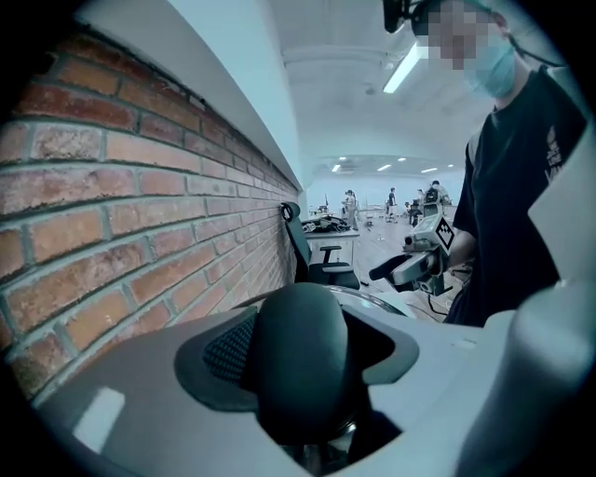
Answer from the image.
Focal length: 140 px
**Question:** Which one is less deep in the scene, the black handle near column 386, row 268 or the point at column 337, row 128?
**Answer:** The black handle near column 386, row 268

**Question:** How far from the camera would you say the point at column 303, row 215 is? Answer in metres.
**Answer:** Around 2.87 meters

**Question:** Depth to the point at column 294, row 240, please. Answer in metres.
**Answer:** Around 1.06 meters

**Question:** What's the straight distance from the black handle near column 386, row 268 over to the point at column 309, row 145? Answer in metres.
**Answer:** Around 2.98 meters

